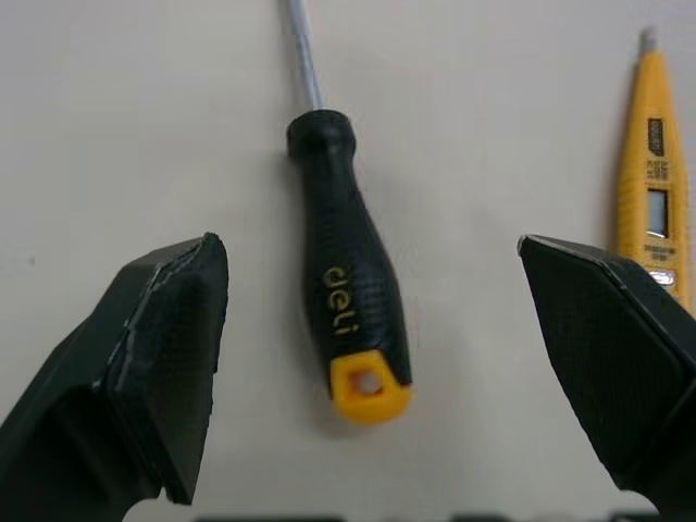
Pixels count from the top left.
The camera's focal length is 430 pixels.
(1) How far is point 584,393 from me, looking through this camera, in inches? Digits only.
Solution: 3.0
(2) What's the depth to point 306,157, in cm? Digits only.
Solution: 12.4
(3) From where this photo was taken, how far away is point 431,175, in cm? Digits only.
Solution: 13.3
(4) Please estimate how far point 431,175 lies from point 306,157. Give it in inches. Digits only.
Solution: 1.5
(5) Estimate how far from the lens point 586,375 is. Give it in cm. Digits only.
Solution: 7.5
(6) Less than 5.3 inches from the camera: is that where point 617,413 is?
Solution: yes
